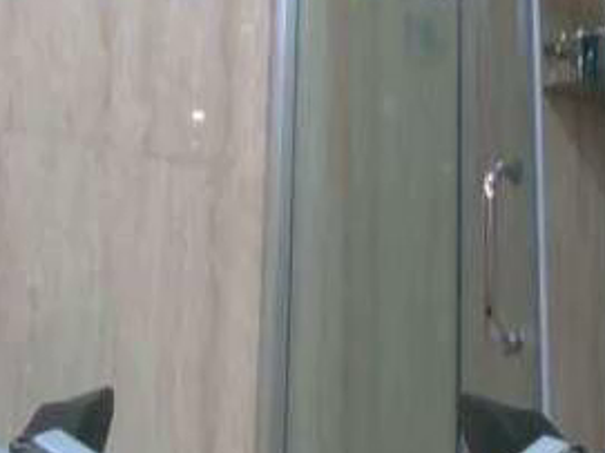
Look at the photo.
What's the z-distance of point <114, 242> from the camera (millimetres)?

1016 mm

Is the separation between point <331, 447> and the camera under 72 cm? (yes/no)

No

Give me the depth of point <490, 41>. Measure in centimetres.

83.6 cm

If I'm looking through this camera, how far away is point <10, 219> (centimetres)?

94.5 cm

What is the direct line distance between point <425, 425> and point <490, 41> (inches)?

13.4 in

